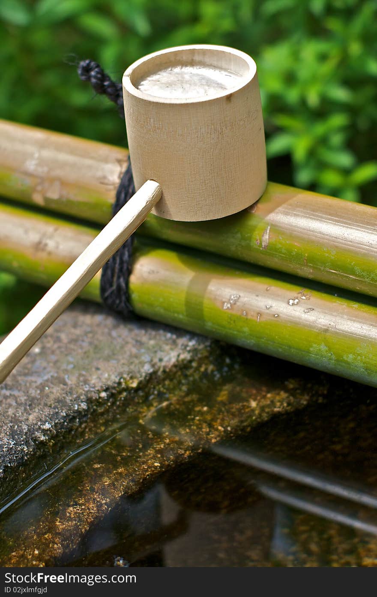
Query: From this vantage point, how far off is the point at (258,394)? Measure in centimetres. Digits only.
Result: 48.9
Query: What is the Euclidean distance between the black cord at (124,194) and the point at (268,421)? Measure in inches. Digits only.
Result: 5.6
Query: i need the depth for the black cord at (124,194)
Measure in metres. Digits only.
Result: 0.509
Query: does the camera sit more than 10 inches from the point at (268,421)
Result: yes
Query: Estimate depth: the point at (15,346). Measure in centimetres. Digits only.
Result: 43.0
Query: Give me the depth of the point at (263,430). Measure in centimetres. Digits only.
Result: 47.3
